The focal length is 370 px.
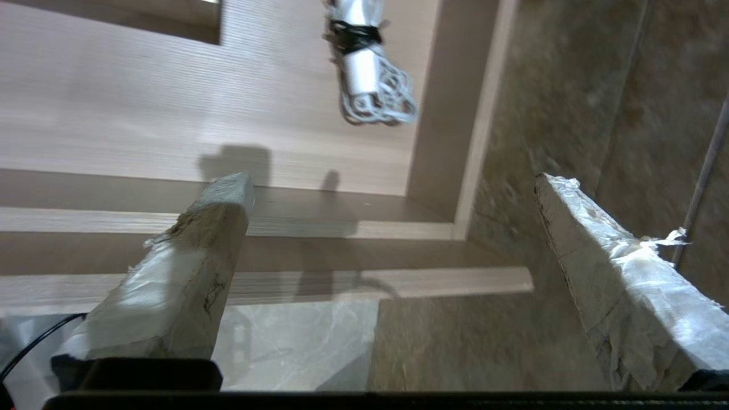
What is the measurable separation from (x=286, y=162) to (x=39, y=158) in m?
0.232

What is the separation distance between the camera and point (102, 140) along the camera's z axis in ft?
1.176

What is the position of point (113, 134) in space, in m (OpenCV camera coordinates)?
(-0.250, -0.070, 0.360)

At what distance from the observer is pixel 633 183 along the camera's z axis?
1.073 ft

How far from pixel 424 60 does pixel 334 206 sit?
22.1cm

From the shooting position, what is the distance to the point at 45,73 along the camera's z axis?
1.080ft

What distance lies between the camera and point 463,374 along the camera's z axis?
0.574m

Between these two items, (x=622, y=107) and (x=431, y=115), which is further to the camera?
(x=431, y=115)

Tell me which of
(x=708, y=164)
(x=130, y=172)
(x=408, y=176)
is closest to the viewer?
(x=708, y=164)

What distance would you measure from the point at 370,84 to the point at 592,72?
0.760 feet

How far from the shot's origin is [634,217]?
1.064ft

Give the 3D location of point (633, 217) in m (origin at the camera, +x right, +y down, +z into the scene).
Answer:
(0.238, 0.011, 0.325)

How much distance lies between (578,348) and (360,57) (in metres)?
0.389

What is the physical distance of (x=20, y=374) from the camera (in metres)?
0.404

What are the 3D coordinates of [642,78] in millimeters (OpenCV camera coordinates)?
(248, -115, 328)

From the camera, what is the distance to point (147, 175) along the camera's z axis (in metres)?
0.382

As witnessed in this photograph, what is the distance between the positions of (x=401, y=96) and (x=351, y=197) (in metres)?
0.136

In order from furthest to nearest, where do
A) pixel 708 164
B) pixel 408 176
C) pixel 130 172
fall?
pixel 408 176 → pixel 130 172 → pixel 708 164

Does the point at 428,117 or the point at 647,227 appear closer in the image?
the point at 647,227

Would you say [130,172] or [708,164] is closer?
[708,164]

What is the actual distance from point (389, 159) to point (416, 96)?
0.087m

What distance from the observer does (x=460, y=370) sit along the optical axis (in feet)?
1.914

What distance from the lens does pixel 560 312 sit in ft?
1.330
